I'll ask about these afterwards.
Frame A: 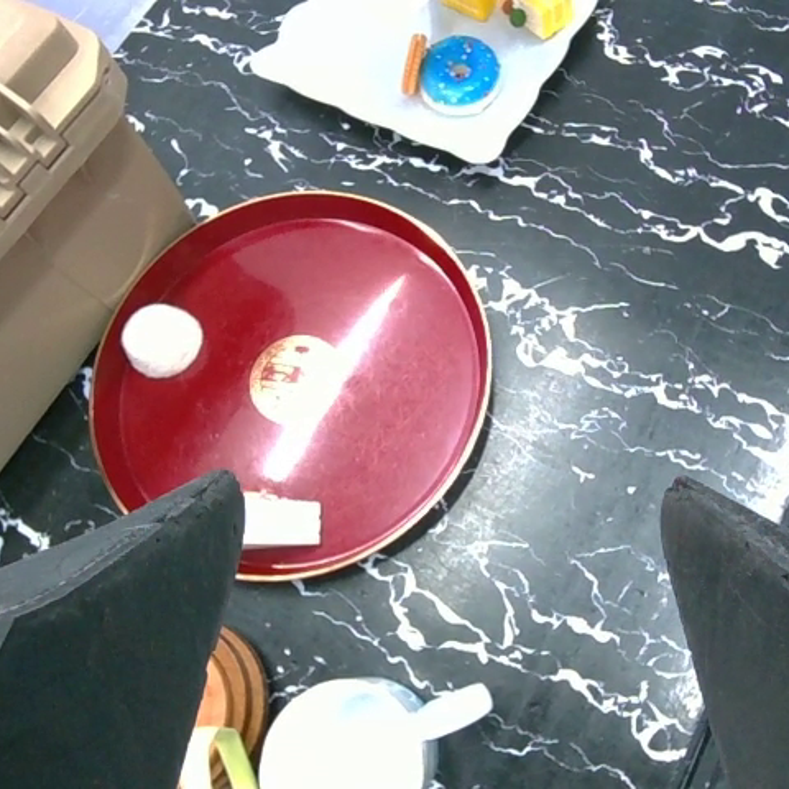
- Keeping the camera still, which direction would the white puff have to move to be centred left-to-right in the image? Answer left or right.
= right
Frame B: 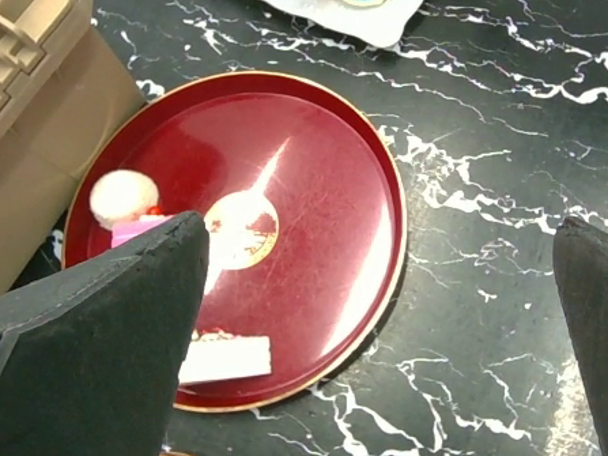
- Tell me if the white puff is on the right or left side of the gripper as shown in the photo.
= left
